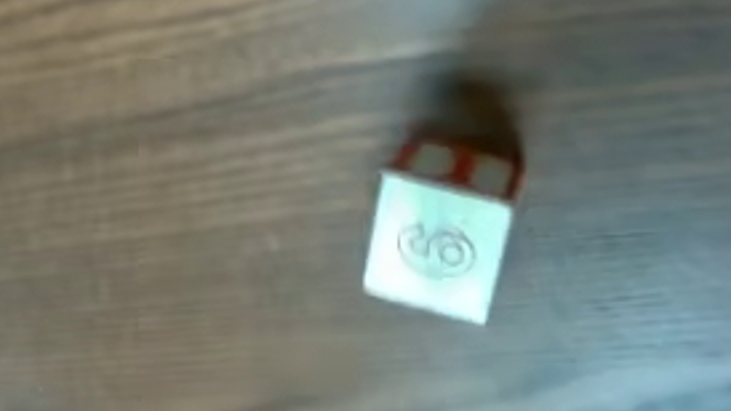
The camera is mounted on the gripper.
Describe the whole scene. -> A small box-like object sits on a brownish-grey surface with a wood-grain pattern. Its bright, pale face has a curly mark on it, and a red side with two pale patches is also visible. A dark shadowy area lies just beyond it, and the rest of the surface is clear.
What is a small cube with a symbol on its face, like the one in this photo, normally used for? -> Playing or building
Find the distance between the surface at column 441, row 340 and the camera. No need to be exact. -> 24cm.
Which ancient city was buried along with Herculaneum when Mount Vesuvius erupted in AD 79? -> Pompeii was buried by the eruption of Mount Vesuvius in AD 79.
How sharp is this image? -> The image is blurry, with soft edges and little fine detail.
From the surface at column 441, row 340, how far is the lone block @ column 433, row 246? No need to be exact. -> approx 5cm
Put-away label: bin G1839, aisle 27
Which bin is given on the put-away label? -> The put-away label gives bin G1839.
